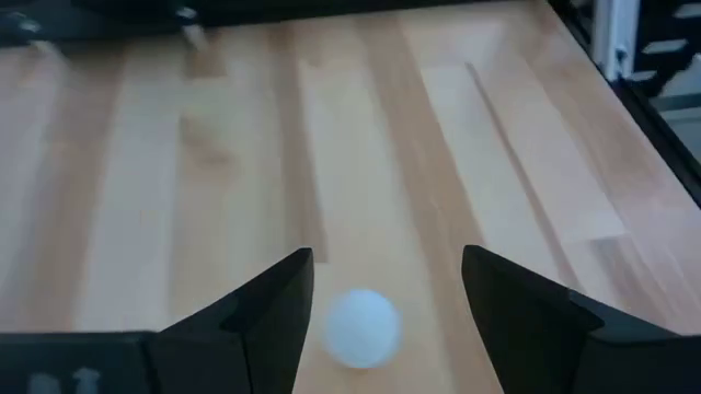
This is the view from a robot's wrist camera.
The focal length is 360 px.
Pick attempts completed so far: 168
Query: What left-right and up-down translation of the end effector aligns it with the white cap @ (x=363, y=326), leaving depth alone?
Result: 0.007 m left, 0.028 m down.
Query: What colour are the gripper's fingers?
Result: black
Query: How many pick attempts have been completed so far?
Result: So far, 168 pick attempts have been completed.
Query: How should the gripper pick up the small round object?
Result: centre it between the fingers and close gently
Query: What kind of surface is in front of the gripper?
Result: a wooden tabletop
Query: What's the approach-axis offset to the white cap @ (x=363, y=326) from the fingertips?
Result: About 0.005 m.
